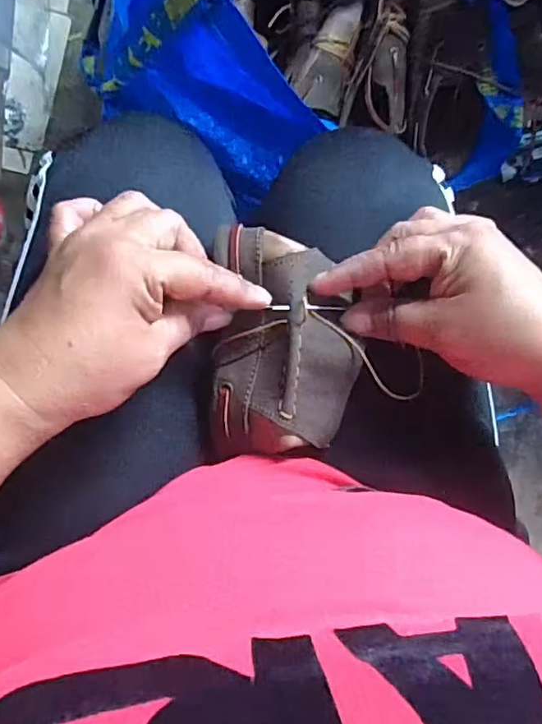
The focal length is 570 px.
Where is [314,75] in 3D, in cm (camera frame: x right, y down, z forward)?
(4.6, -30.3, 60.2)

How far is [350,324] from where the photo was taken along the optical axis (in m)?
0.31

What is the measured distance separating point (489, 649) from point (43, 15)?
0.90 m

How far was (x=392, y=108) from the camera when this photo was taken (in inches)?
23.70

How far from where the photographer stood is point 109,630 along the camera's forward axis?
18.5 centimetres

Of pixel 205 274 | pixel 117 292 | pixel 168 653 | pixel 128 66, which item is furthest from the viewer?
pixel 128 66

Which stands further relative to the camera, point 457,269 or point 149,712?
point 457,269

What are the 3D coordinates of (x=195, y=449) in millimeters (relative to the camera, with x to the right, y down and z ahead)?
(-43, 50, 328)

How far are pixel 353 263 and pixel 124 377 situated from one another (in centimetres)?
12.9

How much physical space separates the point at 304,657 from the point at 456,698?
44 mm

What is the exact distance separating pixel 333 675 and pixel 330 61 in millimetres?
609

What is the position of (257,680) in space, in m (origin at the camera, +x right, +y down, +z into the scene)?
(-0.004, 0.091, 0.162)

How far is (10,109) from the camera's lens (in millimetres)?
738

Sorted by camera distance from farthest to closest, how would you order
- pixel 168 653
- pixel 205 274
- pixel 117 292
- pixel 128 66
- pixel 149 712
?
pixel 128 66
pixel 205 274
pixel 117 292
pixel 168 653
pixel 149 712

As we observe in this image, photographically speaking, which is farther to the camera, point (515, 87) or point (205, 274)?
point (515, 87)

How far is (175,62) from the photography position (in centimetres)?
51.4

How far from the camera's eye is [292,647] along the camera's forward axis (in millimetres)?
174

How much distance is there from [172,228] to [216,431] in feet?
0.38

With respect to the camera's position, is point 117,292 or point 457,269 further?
point 457,269

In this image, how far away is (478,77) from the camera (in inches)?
22.88

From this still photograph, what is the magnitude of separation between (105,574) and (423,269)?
0.20 metres

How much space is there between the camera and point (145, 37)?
0.46 m

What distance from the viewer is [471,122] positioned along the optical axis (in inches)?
24.77
